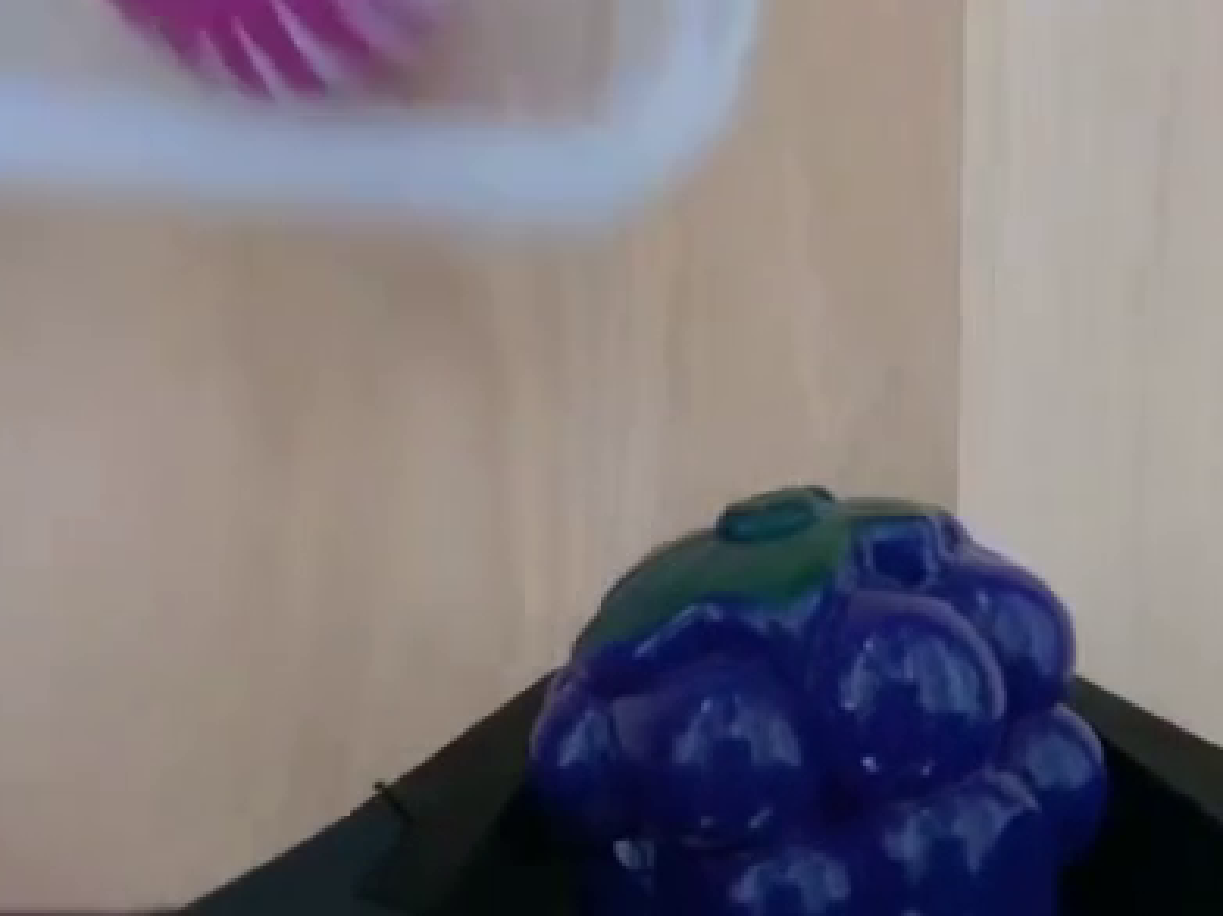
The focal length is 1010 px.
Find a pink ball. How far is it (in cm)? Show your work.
Position in the image: (286, 29)
Edges: (142, 31), (430, 31)
Span in pixels = 430 - 142 = 288 px
Actual span ~ 3.9 cm
Distance from the camera = focal length * actual span / span in pixels = 1010 * 3.9 / 288 = 13.7 cm
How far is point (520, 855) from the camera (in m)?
0.075
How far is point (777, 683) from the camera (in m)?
0.074
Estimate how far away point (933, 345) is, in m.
0.166
